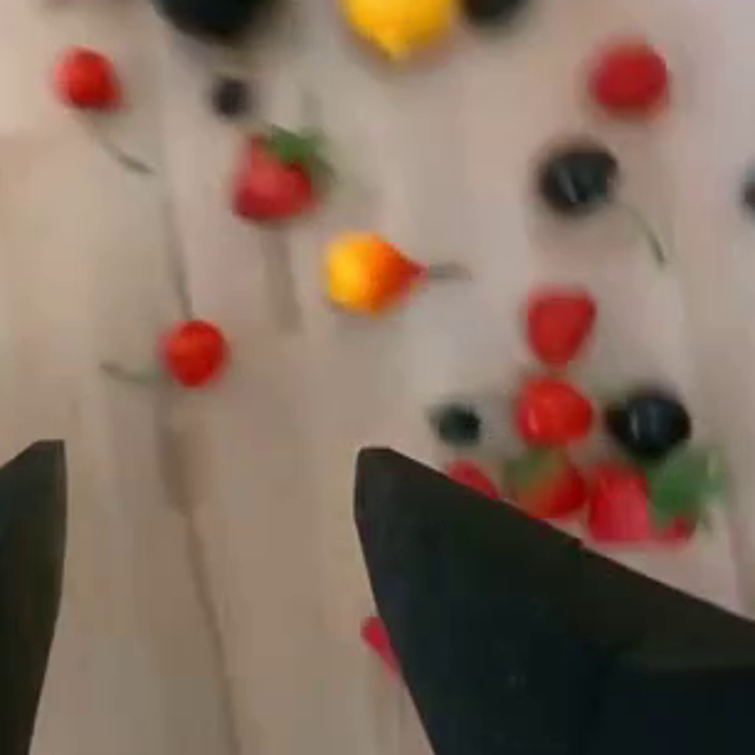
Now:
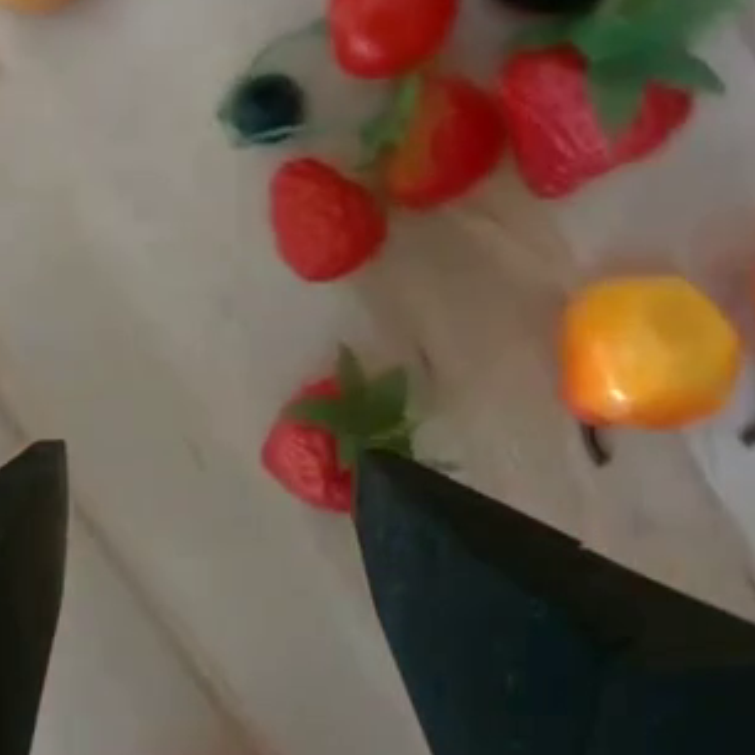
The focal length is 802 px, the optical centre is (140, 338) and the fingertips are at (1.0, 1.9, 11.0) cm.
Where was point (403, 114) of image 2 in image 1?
[539, 466]
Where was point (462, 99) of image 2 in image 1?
[575, 474]
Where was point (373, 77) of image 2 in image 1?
[532, 441]
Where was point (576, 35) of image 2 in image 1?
[647, 470]
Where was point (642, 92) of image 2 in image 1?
[673, 520]
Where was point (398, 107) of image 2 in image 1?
[538, 461]
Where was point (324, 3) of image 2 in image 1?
[513, 389]
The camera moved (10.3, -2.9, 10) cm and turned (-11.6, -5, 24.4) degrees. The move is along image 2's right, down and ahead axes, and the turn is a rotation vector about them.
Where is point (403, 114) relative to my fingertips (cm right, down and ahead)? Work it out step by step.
Match in image 1: (539, 466)
Lens distortion: small
Without the rotation = (539, 466) rotated by (11.6, 5, -24.4) degrees = (617, 108)
Parallax in x = 617 − 403 = 214 px
Pixels from centre = 617 − 140 = 477 px
Depth = (focal length × move right − pixels from centre × move ahead) ÷ parallax = (802 × 10.3 − 477 × 10) ÷ 214 = (8260.6 − 4770) ÷ 214 = 3490.6 ÷ 214 = 16.3 cm
Right of the camera = (x − centre x) × depth ÷ focal length = (403 − 140) × 16.3 ÷ 802 = 5.3 cm
Down from the camera = (y − centre y) × depth ÷ focal length = (114 − 338) × 16.3 ÷ 802 = -4.6 cm
From the fingertips = (right, down, depth) − fingertips = (5.3, -4.6, 16.3) − (1.0, 1.9, 11.0) = (4.3, -6.5, 5.3) cm
Would the fingertips close on that exact spot? no
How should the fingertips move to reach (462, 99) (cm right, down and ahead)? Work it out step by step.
Match in image 1: (575, 474)
Lens distortion: small
Without the rotation = (575, 474) rotated by (11.6, 5, -24.4) degrees = (657, 99)
Parallax in x = 657 − 462 = 195 px
Pixels from centre = 657 − 140 = 517 px
Depth = (focal length × move right − pixels from centre × move ahead) ÷ parallax = (802 × 10.3 − 517 × 10) ÷ 195 = (8260.6 − 5170) ÷ 195 = 3090.6 ÷ 195 = 15.8 cm
Right of the camera = (x − centre x) × depth ÷ focal length = (462 − 140) × 15.8 ÷ 802 = 6.3 cm
Down from the camera = (y − centre y) × depth ÷ focal length = (99 − 338) × 15.8 ÷ 802 = -4.7 cm
From the fingertips = (right, down, depth) − fingertips = (6.3, -4.7, 15.8) − (1.0, 1.9, 11.0) = (5.3, -6.6, 4.8) cm
Would the fingertips close on that exact spot? no
